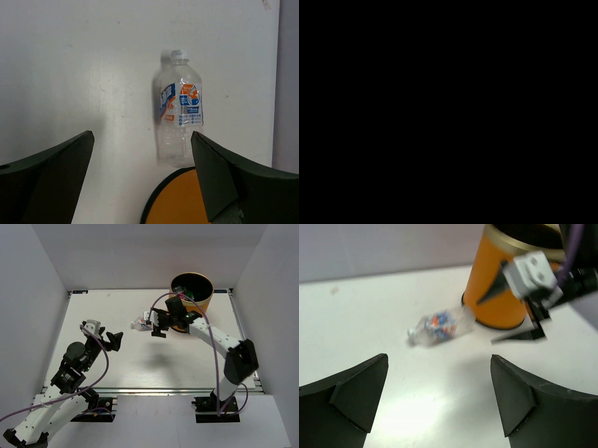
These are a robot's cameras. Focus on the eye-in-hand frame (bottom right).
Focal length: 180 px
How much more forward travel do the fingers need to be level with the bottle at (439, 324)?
25.3 centimeters
